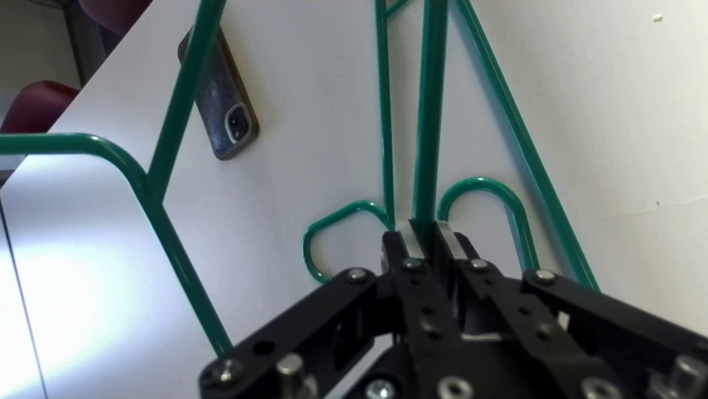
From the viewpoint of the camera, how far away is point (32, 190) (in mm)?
893

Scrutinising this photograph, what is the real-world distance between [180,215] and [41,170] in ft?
1.84

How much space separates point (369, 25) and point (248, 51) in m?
0.15

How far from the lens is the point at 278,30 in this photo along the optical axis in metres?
0.36

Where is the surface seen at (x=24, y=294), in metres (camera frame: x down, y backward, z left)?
(0.268, -1.070, 0.930)

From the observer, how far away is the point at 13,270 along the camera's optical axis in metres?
1.10

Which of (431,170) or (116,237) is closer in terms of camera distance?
(431,170)

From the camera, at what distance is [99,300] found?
0.73m

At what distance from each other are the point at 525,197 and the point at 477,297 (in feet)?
0.53

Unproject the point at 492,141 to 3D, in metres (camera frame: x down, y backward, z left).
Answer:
(-0.039, -0.259, -0.093)

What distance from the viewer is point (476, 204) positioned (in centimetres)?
27.1

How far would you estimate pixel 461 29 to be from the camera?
260mm

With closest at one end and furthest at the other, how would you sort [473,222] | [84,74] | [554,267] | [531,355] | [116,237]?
[531,355]
[554,267]
[473,222]
[116,237]
[84,74]

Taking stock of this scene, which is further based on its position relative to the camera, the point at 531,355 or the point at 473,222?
the point at 473,222

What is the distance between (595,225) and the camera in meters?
0.23

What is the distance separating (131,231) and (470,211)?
0.55 meters

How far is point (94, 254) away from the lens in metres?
0.72
